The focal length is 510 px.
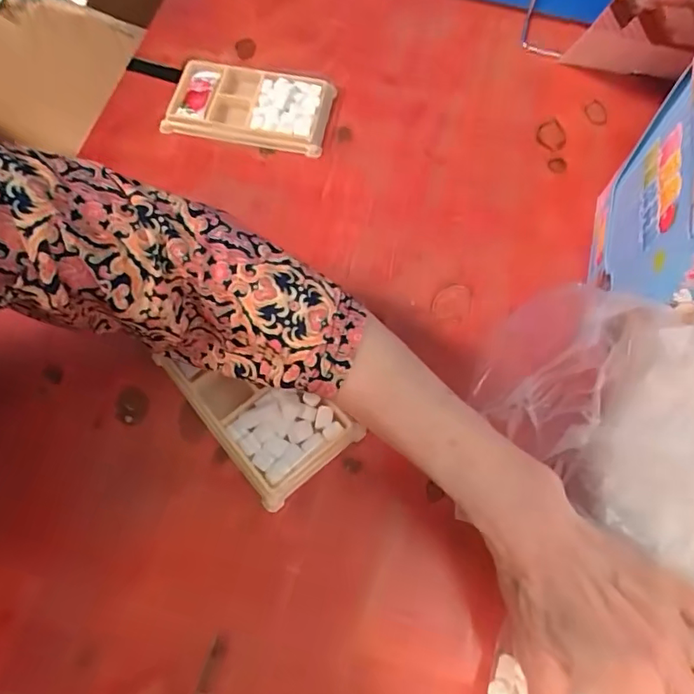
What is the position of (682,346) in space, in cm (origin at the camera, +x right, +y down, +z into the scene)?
(17.6, -0.1, 26.7)

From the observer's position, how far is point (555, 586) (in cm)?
24.3

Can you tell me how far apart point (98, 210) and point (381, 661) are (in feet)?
0.928

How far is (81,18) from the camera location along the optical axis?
0.597 meters

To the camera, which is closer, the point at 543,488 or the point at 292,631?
the point at 543,488

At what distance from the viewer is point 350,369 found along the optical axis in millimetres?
255

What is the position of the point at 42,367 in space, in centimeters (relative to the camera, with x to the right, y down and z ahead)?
(-21.0, 1.4, 35.0)

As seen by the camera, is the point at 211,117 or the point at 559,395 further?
the point at 211,117

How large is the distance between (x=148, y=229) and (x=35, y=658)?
25.5cm

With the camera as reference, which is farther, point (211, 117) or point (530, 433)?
point (211, 117)

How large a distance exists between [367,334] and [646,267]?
16.9cm

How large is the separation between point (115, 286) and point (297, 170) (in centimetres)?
23.5

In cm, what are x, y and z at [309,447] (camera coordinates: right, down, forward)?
(-2.4, 6.5, 33.1)

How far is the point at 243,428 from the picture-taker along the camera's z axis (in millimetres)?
332

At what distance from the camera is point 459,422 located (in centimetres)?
26.3

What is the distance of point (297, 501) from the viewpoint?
325 millimetres

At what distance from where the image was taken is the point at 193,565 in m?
0.304

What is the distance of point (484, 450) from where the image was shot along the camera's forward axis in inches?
10.22

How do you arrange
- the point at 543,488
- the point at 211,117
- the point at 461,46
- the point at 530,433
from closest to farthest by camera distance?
the point at 543,488 → the point at 530,433 → the point at 211,117 → the point at 461,46

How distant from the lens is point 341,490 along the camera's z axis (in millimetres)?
328

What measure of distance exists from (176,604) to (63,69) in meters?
0.681

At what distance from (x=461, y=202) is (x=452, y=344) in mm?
135

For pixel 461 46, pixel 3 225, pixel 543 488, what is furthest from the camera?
pixel 461 46
